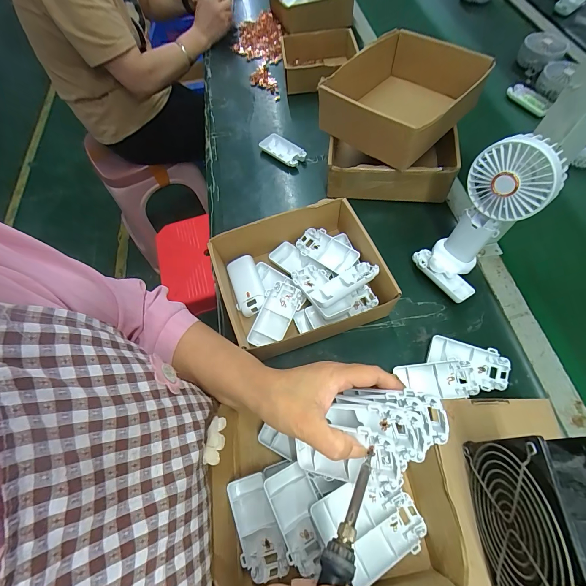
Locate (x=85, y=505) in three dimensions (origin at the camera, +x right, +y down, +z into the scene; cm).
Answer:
(-12.4, 12.7, 18.2)

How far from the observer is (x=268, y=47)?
781 millimetres

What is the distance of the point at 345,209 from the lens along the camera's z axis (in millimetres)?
451

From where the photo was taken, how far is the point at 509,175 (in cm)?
33.1

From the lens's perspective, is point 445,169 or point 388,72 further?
point 388,72

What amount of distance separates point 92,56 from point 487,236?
3.020 ft

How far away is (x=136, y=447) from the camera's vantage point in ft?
0.72

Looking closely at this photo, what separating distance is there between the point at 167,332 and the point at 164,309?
1.22 inches

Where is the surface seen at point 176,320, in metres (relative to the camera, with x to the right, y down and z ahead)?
(-0.135, 0.032, 0.353)

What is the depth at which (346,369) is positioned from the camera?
279 mm

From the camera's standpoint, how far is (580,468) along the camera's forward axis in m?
0.21

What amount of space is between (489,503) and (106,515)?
30.4cm

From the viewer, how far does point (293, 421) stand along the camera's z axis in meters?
0.25

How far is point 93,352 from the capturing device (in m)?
0.22

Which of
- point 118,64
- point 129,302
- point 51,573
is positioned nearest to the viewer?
point 51,573

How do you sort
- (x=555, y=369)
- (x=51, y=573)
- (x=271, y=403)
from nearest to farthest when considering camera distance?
(x=51, y=573) → (x=271, y=403) → (x=555, y=369)

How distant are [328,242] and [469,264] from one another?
0.21 meters

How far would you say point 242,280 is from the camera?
47.2 cm

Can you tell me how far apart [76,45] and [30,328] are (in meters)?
0.83

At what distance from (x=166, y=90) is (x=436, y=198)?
2.697 feet

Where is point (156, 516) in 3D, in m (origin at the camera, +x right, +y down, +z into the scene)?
(-0.093, 0.152, 0.208)

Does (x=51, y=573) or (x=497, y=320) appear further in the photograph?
(x=497, y=320)

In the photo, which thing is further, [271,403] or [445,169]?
[445,169]
